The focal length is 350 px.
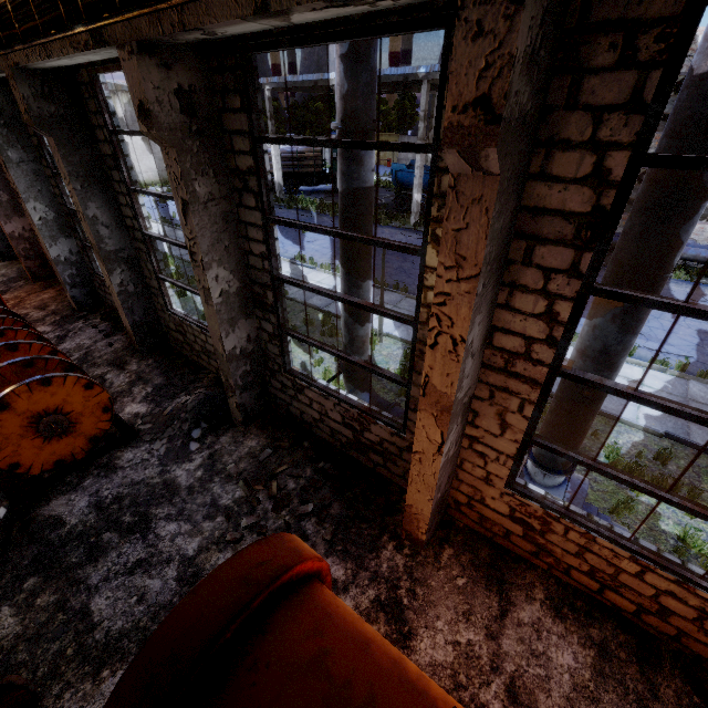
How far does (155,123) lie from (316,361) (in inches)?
269

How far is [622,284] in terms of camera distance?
3.96 m

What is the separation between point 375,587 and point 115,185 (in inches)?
382

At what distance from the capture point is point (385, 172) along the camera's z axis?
41.6 metres

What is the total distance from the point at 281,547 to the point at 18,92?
9261 millimetres

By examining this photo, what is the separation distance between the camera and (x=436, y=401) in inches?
157

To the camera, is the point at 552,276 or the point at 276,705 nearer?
the point at 276,705

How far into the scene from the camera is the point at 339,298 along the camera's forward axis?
5.38 m

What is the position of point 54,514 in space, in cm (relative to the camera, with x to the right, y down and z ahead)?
(-523, 281, 618)

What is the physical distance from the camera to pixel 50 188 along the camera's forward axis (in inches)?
416

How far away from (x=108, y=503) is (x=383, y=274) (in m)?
8.25

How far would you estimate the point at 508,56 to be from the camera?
83.4 inches

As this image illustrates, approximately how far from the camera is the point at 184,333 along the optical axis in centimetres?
951

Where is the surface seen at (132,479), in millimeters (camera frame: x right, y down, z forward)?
(-4256, 2409, 6793)

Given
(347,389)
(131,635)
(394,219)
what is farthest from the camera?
(394,219)

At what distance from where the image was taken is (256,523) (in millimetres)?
6023

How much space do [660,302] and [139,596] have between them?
23.9ft

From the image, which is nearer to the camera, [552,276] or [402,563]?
[552,276]

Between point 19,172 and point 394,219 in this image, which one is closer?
point 19,172

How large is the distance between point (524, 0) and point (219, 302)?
5481 mm

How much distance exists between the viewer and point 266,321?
6.83 meters

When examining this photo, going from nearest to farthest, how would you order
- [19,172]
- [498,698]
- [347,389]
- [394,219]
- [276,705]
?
[276,705] < [498,698] < [347,389] < [19,172] < [394,219]

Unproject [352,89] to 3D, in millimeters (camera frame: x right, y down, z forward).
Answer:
(-23, -3605, 4816)
